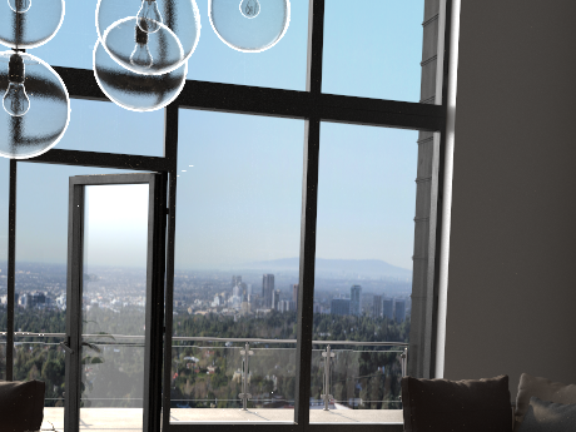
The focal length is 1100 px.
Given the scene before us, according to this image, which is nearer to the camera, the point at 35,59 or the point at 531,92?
the point at 35,59

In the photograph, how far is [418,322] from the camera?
23.3ft

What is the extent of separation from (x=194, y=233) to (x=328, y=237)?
2.74ft

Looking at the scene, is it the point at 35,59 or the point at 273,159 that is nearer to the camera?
the point at 35,59

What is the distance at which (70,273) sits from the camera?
7.28 metres

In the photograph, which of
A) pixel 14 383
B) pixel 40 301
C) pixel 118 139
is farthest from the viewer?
pixel 40 301

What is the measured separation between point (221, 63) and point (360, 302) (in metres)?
1.69

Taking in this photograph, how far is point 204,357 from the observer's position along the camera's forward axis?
6.80m

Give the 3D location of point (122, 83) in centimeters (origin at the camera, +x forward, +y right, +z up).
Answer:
(292, -41, 33)

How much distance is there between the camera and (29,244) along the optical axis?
23.6 m

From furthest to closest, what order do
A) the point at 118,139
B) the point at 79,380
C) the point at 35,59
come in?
1. the point at 79,380
2. the point at 118,139
3. the point at 35,59

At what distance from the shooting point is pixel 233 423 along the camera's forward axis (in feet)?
22.1

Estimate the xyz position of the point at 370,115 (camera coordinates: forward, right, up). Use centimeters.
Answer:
(698, 52, 62)

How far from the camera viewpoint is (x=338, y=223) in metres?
7.02

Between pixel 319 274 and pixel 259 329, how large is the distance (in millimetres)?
516

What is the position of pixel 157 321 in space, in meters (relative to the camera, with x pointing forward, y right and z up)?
(6.75, -0.79, -0.64)

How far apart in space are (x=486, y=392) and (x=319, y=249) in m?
1.64

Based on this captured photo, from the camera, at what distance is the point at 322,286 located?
6.97m

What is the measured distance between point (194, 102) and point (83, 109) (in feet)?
2.11

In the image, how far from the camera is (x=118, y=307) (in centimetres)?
701

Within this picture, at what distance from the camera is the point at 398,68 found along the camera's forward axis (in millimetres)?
7146

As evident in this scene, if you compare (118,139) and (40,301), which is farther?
(40,301)

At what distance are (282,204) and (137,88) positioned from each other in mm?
4055
